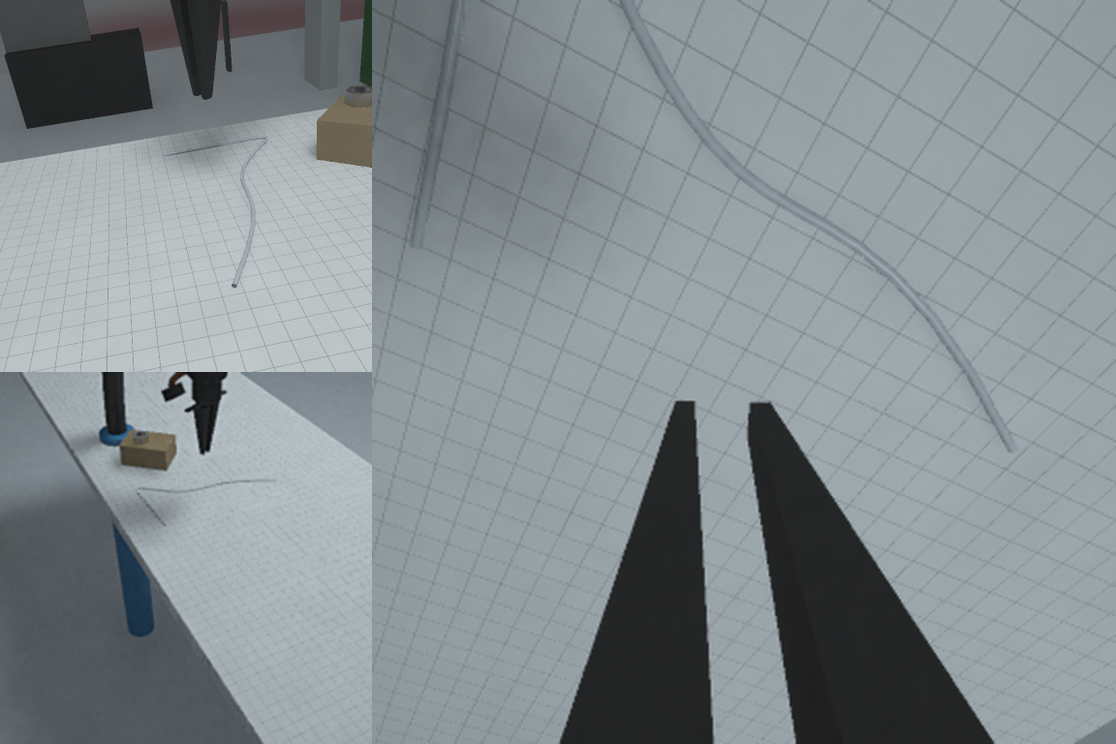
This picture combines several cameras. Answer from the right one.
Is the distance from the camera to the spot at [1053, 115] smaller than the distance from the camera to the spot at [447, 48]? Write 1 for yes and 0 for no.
0
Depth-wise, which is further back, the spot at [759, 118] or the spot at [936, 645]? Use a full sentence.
Of the spot at [759, 118] and the spot at [936, 645], the one with the larger depth is the spot at [936, 645].
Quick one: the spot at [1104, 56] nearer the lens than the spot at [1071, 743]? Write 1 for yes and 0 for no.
1
